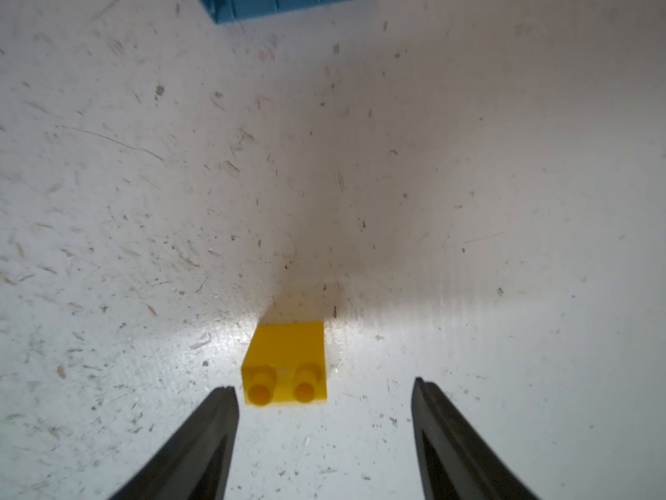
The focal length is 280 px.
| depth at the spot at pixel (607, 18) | 12.0 centimetres |
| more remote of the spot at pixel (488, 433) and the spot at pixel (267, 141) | The spot at pixel (488, 433) |
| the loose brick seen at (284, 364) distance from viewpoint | 10.8 centimetres |
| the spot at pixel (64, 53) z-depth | 10.2 centimetres |
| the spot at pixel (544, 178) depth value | 13.1 centimetres |
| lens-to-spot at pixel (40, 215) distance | 11.3 centimetres |
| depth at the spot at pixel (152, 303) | 12.6 centimetres |
